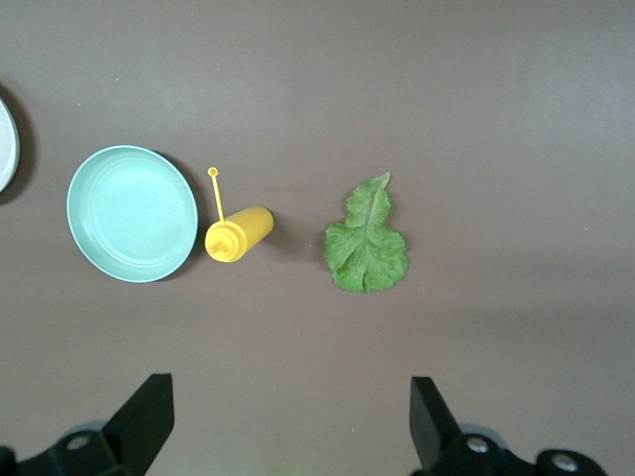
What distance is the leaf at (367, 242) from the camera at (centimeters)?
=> approx. 56.3 centimeters
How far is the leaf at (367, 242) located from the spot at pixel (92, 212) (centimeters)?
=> approx. 41.0 centimeters
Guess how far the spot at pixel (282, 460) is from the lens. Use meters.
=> approx. 0.662 meters
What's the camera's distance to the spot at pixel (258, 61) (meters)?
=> approx. 0.541 meters
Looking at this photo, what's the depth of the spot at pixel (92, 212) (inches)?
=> approx. 23.8 inches
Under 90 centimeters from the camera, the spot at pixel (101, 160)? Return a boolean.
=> true
